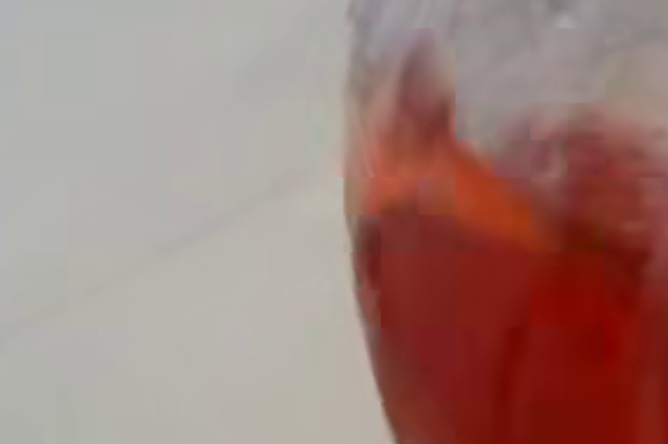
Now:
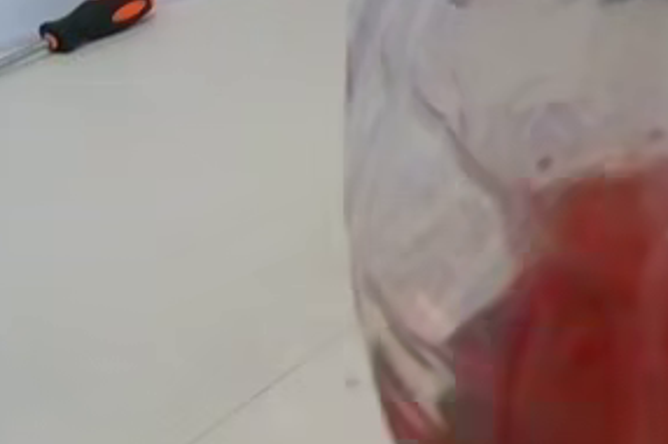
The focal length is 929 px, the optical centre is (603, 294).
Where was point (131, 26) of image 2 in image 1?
out of view
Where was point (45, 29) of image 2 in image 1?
out of view
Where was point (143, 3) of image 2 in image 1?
out of view
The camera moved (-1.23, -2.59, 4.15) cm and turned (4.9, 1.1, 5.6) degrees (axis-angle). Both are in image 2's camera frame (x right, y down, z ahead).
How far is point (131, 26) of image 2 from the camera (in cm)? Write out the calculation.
In image 1: out of view, so can't triangulate
Depth by eye ~ 65.2 cm
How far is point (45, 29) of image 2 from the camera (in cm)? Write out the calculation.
In image 1: out of view, so can't triangulate
Depth by eye ~ 59.7 cm
